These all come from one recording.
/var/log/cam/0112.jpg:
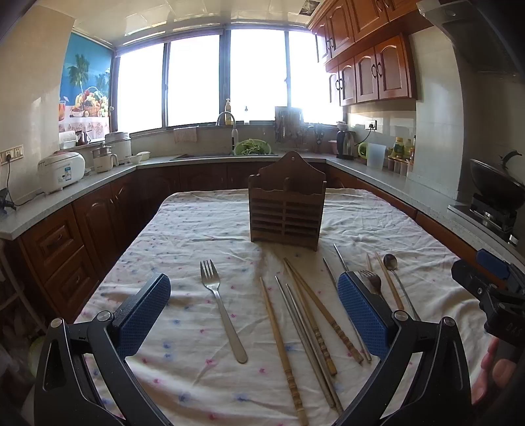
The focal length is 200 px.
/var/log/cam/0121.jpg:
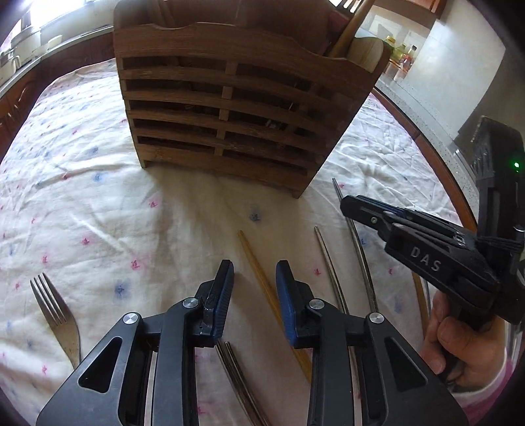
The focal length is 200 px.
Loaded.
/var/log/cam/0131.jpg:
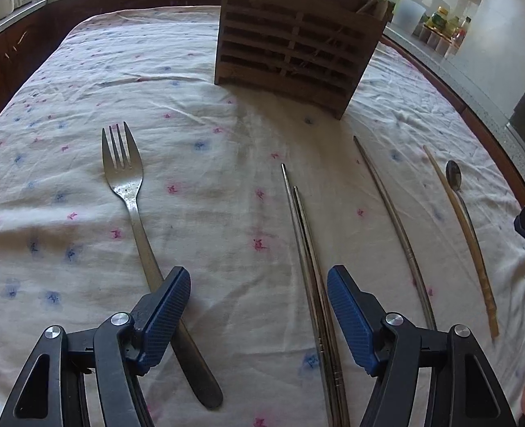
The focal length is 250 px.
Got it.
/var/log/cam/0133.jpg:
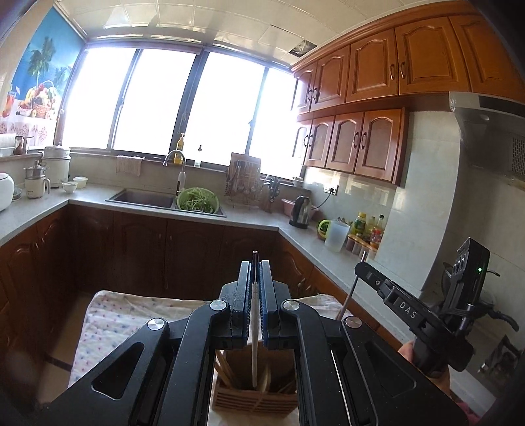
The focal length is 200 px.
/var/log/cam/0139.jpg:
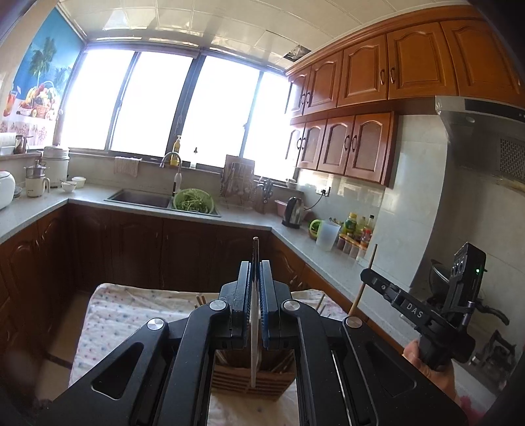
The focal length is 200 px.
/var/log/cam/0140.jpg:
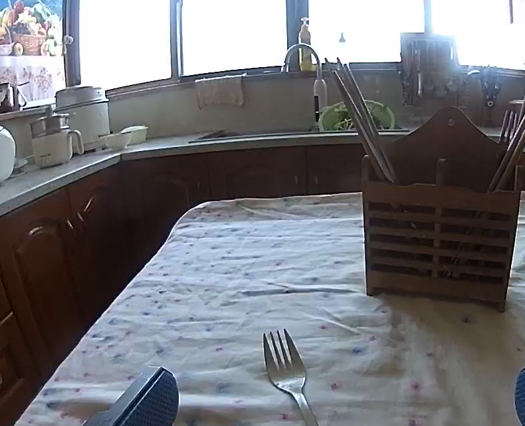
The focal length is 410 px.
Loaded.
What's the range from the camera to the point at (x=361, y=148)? Roughly 138.7 centimeters
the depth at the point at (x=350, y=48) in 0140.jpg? Roughly 196.9 centimeters
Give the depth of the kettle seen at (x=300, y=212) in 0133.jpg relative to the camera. Roughly 146.1 centimeters
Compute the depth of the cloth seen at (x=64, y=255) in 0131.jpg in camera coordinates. Roughly 11.5 centimeters
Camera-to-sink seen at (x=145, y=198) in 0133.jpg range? Roughly 140.5 centimeters
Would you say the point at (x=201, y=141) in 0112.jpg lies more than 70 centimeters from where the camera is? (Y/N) Y
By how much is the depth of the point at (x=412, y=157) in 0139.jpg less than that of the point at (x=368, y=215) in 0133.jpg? 51.1 centimeters
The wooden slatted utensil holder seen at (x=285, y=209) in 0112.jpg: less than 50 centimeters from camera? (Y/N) Y
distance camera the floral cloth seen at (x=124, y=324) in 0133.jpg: Roughly 37.1 centimeters
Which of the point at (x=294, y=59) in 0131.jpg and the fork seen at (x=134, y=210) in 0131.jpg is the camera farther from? The point at (x=294, y=59) in 0131.jpg
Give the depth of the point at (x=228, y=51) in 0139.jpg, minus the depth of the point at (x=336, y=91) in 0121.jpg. 147.3 centimeters
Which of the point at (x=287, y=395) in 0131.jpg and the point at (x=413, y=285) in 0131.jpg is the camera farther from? The point at (x=413, y=285) in 0131.jpg
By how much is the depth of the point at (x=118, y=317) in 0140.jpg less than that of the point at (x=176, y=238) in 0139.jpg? 82.6 centimeters
